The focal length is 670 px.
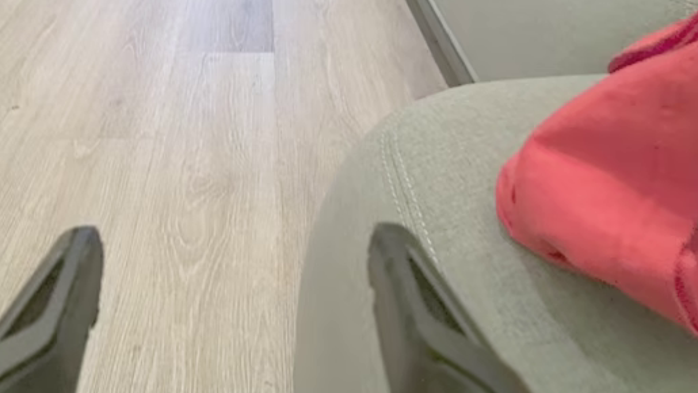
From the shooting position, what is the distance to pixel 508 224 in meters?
0.311

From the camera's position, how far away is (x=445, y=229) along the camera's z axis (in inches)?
12.98

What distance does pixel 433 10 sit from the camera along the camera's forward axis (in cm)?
116.4

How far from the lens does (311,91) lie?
3.712 feet

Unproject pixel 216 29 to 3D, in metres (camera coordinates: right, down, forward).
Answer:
(-0.262, -0.331, 1.314)

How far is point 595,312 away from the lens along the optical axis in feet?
0.914

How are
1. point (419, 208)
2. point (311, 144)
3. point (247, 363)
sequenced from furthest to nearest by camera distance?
point (311, 144) > point (247, 363) > point (419, 208)

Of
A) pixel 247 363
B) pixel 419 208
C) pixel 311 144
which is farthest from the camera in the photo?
pixel 311 144

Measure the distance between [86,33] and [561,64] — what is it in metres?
0.941

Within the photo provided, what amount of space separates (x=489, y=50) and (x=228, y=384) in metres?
0.522

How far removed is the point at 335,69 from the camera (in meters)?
1.204

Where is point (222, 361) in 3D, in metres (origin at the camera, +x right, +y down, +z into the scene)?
(-0.126, 0.165, 0.682)

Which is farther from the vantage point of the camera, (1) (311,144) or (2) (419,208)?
(1) (311,144)

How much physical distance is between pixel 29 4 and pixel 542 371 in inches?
55.36

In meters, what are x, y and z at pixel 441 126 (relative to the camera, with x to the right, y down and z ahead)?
(0.051, -0.040, 0.401)

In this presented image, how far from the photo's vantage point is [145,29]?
1.294 meters

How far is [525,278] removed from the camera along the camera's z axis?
0.297 metres

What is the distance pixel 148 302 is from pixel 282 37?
715 mm

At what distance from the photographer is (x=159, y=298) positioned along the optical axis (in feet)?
2.424

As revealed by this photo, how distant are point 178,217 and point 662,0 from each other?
56.7cm

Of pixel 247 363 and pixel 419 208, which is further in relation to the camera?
pixel 247 363
